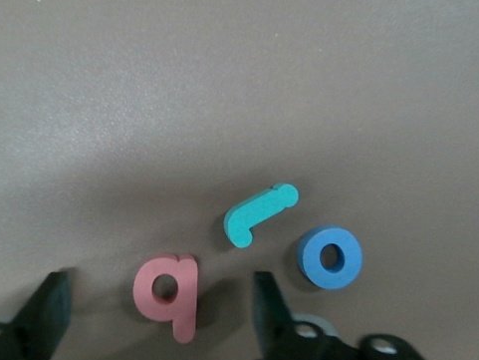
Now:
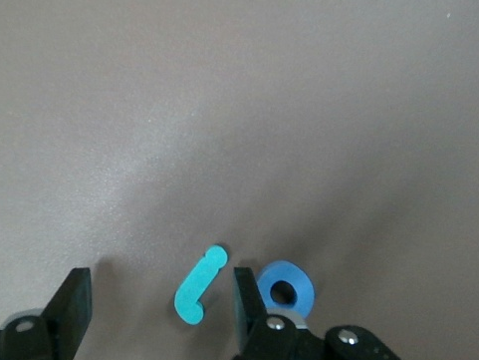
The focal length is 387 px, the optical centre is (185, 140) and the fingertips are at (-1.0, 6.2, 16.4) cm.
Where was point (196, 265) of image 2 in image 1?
[264, 194]
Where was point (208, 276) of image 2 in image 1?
[271, 210]
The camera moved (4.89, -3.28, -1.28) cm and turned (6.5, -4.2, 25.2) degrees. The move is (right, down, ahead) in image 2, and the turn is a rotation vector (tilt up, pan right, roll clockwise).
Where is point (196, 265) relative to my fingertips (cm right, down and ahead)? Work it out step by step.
Match in image 1: (264, 194)
Lens distortion: small
Corrected for the turn = (264, 194) rotated by (-6.5, 4.2, -25.2) degrees = (321, 193)
Disparity in x = 321 - 196 = 125 px
Pixels from centre = 321 - 185 = 136 px
Depth = (focal length * move right - pixels from centre * move ahead) / disparity = (387 * 4.89 - 136 * (-1.28)) / 125 = (1892.43 - (-174.08)) / 125 = 2066.51 / 125 = 16.5 cm
Right of the camera = (x - centre x) * depth / focal length = (196 - 185) * 16.5 / 387 = 0.5 cm
Down from the camera = (y - centre y) * depth / focal length = (265 - 140) * 16.5 / 387 = 5.3 cm
Offset = (right, down, depth) - fingertips = (0.5, 5.3, 16.5) - (-1.0, 6.2, 16.4) = (1.5, -0.9, 0.1) cm
Would closing now pinch that exact spot? yes
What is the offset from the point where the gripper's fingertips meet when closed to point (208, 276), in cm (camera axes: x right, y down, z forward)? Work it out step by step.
Match in image 1: (271, 210)
Lens distortion: small
Corrected for the turn = (271, 210) rotated by (-6.5, 4.2, -25.2) degrees = (335, 205)
Disparity in x = 335 - 208 = 127 px
Pixels from centre = 335 - 185 = 150 px
Depth = (focal length * move right - pixels from centre * move ahead) / disparity = (387 * 4.89 - 150 * (-1.28)) / 127 = (1892.43 - (-192)) / 127 = 2084.43 / 127 = 16.4 cm
Right of the camera = (x - centre x) * depth / focal length = (208 - 185) * 16.4 / 387 = 1.0 cm
Down from the camera = (y - centre y) * depth / focal length = (276 - 140) * 16.4 / 387 = 5.8 cm
Offset = (right, down, depth) - fingertips = (1.0, 5.8, 16.4) - (-1.0, 6.2, 16.4) = (2.0, -0.4, 0.0) cm
Would closing now pinch that exact spot? maybe
